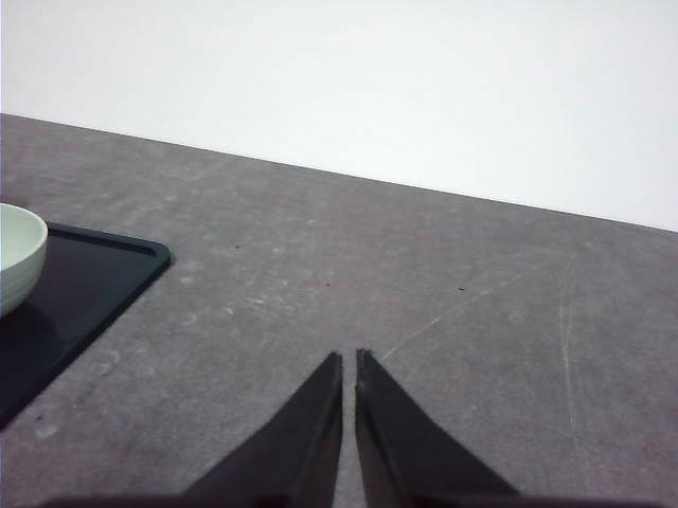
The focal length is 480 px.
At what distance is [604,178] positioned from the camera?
683mm

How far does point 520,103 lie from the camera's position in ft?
2.150

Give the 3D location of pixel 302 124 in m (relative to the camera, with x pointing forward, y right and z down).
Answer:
(0.709, -0.068, -0.190)

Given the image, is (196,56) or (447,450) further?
(196,56)

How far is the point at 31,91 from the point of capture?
744mm

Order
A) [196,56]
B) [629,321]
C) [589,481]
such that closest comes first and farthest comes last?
[589,481] → [629,321] → [196,56]

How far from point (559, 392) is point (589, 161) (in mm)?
439

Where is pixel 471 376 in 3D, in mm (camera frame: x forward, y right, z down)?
(353, 91, 91)

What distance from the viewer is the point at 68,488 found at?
0.235 meters

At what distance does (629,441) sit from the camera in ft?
1.034

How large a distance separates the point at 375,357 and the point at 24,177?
0.469 meters

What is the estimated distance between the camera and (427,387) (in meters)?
0.334

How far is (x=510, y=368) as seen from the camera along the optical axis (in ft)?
1.202

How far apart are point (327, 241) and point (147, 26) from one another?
17.12 inches

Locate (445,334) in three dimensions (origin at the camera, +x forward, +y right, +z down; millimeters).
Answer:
(394, 80, 68)

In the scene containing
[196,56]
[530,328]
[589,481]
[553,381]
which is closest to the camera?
[589,481]

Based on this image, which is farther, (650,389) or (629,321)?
(629,321)

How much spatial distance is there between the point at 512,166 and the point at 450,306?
343mm

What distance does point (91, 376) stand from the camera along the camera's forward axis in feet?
0.989

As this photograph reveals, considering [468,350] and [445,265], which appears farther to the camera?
[445,265]

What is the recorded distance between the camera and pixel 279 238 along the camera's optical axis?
508 millimetres

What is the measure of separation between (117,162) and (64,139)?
0.125 meters

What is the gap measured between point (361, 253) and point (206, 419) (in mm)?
260
